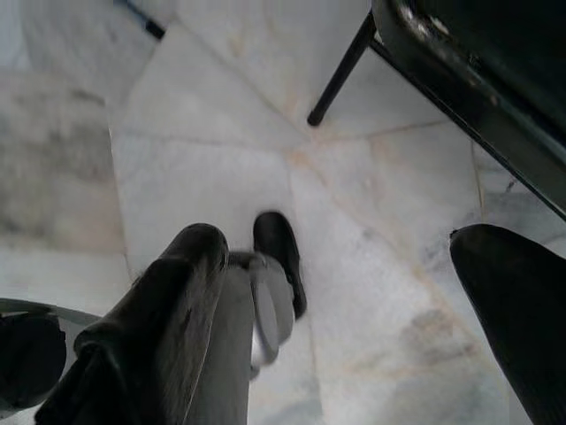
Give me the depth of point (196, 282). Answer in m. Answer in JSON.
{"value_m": 0.076}
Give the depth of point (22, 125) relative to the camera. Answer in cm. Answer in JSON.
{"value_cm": 66.0}
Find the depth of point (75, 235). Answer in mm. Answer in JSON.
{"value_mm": 663}
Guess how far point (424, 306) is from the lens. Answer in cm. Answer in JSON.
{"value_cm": 61.5}
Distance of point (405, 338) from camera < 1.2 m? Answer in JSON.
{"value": true}
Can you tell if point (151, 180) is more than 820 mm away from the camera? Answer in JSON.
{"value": false}
